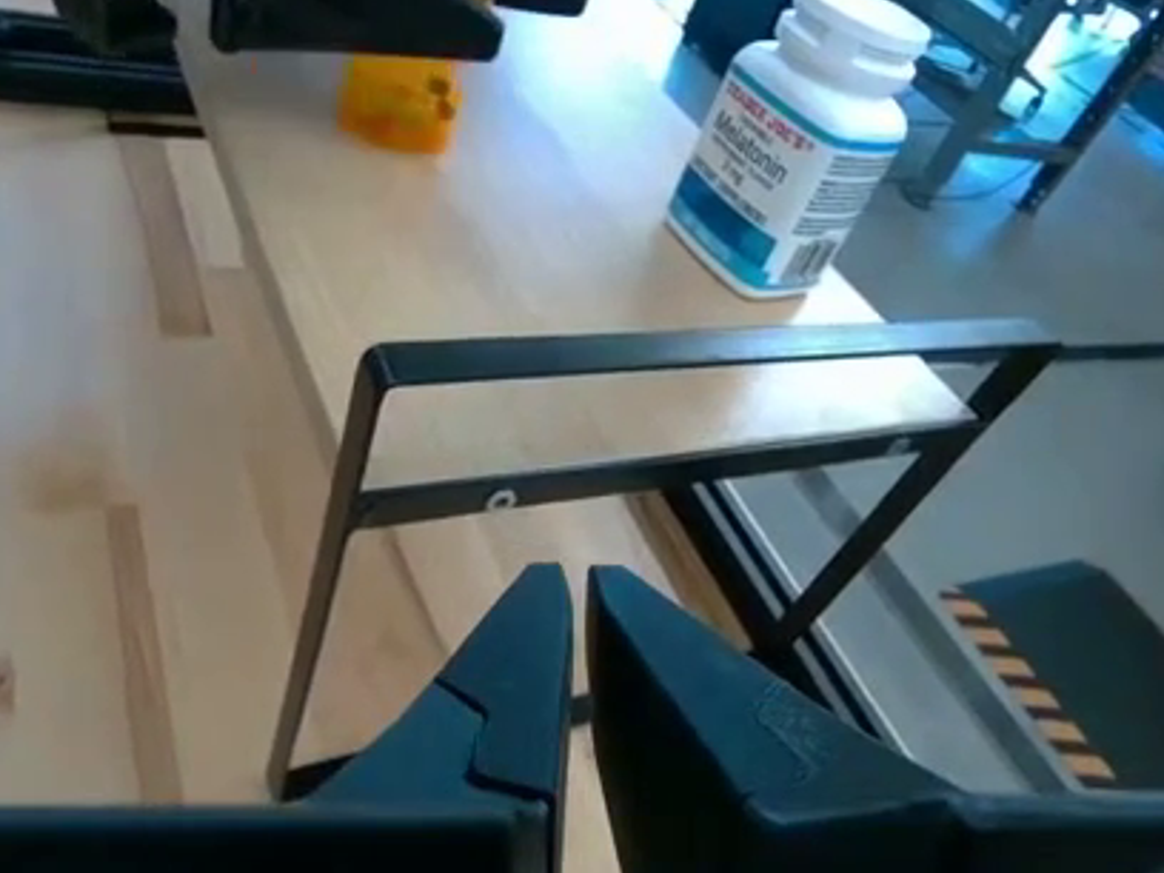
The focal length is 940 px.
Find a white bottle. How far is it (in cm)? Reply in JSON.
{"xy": [803, 138], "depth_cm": 25.6}
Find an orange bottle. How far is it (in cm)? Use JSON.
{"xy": [403, 101], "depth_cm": 28.3}
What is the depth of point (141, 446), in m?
0.367
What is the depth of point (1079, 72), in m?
3.415
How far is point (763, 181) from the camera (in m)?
0.270
